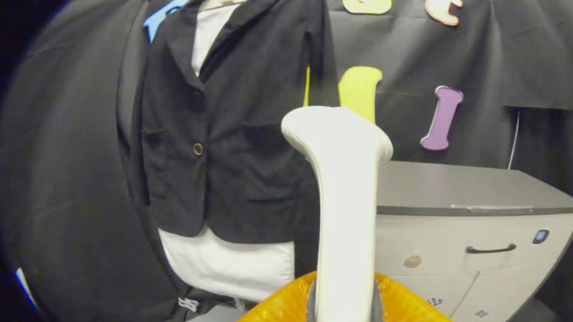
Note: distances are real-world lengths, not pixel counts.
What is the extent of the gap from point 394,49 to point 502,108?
50.2cm

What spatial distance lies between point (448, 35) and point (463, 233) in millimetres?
810

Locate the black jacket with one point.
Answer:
(231, 123)

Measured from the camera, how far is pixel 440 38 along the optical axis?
60.6 centimetres

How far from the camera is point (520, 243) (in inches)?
8.18

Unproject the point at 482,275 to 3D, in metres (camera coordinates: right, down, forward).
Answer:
(0.303, 0.215, 0.240)

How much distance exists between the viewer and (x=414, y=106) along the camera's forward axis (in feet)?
2.235

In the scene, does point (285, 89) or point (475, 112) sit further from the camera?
point (475, 112)

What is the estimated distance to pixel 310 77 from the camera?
0.304 m

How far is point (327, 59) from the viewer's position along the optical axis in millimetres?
293

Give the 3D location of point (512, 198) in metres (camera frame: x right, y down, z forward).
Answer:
(0.331, 0.059, 0.232)

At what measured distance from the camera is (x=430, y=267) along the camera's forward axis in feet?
0.873

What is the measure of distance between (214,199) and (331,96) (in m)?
0.230

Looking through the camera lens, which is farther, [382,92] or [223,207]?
[382,92]

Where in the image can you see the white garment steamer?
(342, 221)

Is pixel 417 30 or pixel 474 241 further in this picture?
pixel 417 30

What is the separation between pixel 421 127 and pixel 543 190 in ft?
1.619

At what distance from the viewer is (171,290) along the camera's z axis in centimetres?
56.4

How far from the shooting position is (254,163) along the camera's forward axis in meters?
0.314

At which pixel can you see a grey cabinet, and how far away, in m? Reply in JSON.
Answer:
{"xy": [475, 227], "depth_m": 0.230}
